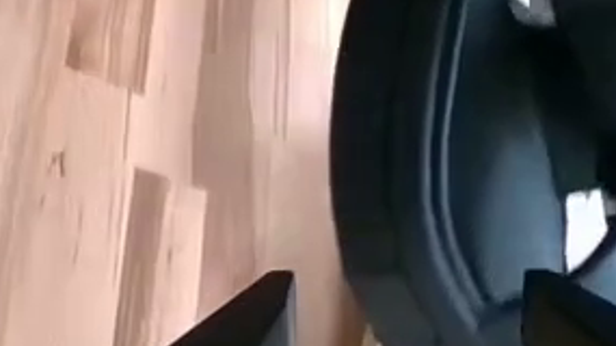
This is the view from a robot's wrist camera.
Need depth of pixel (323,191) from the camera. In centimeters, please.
45.2
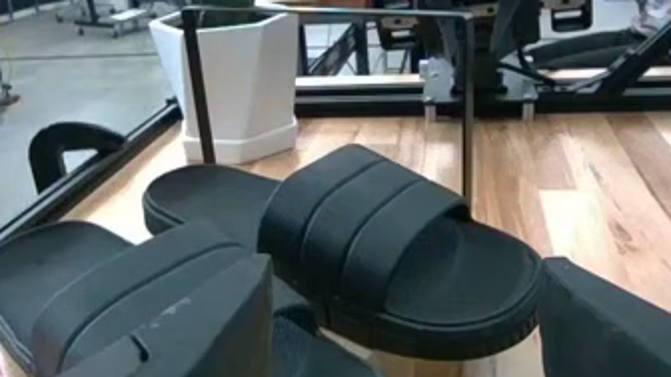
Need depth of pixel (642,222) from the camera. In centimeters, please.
48.9
